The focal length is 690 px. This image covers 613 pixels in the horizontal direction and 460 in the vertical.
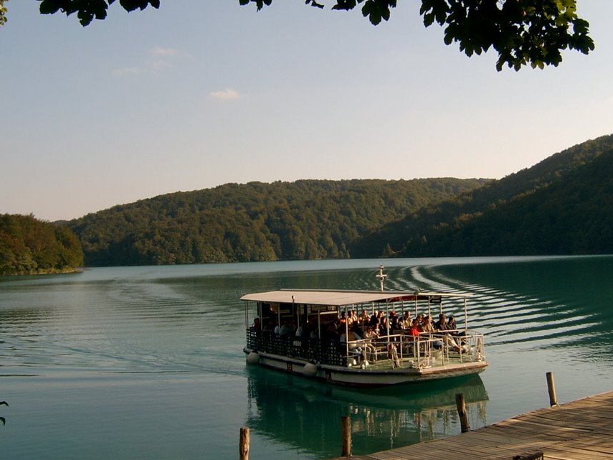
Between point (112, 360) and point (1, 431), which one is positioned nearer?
point (1, 431)

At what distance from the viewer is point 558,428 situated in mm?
13176

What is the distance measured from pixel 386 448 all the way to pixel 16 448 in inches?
402

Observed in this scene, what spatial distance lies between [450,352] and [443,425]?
18.0 ft

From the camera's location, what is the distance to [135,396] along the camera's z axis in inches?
1012

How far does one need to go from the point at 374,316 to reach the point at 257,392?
5.28 m

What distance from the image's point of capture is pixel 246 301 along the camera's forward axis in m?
31.2

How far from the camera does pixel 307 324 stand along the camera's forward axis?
26.9 m

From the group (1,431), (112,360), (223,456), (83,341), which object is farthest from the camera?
(83,341)

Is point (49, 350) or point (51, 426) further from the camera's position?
point (49, 350)

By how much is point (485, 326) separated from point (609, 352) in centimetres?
1039

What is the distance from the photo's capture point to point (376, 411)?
2168 cm

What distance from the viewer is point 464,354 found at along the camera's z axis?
24.6 m

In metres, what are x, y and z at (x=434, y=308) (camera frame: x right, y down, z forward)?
(9.19, 5.60, 49.18)

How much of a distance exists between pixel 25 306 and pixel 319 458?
58.2m

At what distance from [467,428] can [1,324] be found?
43.4 m

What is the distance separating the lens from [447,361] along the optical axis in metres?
23.6

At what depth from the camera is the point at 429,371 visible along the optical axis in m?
22.1

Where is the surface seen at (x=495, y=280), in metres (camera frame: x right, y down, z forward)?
(20.84, 5.61, 75.45)

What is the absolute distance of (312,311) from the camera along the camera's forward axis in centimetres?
2739

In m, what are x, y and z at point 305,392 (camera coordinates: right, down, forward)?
(-0.02, 5.99, 25.44)

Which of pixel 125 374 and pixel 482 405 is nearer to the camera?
pixel 482 405

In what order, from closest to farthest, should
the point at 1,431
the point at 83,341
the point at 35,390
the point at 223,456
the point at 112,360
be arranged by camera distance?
the point at 223,456
the point at 1,431
the point at 35,390
the point at 112,360
the point at 83,341
